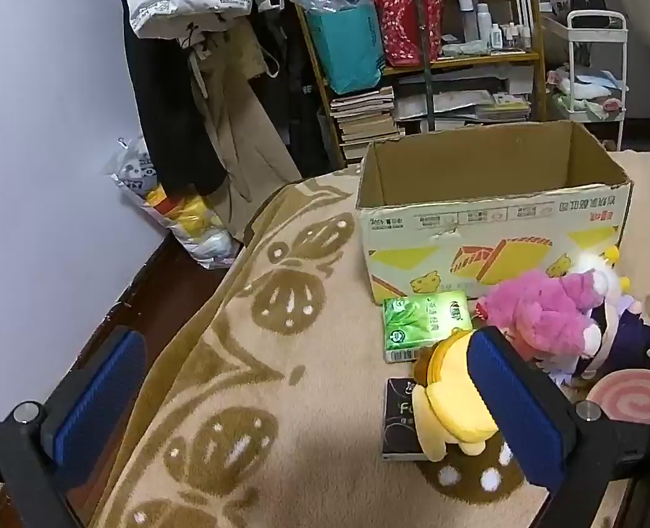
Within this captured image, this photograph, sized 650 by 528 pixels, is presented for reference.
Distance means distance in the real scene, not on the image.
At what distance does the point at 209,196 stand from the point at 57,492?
3.628 ft

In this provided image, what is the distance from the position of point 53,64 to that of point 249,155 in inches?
26.21

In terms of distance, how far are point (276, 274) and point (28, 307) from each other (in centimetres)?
78.0

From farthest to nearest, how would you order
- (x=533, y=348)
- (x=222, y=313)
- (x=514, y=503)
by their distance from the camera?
1. (x=222, y=313)
2. (x=533, y=348)
3. (x=514, y=503)

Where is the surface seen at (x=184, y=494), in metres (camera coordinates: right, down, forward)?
(-0.117, 0.205, 0.273)

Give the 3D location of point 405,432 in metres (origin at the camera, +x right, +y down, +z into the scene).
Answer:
(0.059, 0.123, 0.254)

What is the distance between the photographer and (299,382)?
343 millimetres

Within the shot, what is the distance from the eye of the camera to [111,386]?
3.19 inches

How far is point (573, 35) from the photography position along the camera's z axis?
0.672 meters

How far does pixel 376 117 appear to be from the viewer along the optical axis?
3.528ft

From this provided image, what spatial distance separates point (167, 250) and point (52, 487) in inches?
51.78

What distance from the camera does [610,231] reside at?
271mm

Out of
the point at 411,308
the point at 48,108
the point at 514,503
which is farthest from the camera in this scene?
the point at 48,108

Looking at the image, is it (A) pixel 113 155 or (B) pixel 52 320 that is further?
(A) pixel 113 155

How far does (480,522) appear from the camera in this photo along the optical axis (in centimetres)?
20.6

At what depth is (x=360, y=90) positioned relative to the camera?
103.0 centimetres

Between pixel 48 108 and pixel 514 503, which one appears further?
pixel 48 108

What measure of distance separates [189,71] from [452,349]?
3.095ft

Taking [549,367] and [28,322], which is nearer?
[549,367]

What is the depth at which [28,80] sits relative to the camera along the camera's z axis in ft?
2.249

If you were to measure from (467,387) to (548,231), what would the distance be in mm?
152

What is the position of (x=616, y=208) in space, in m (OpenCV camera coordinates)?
(0.252, -0.038, 0.256)

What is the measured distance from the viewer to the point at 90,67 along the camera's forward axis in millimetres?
862
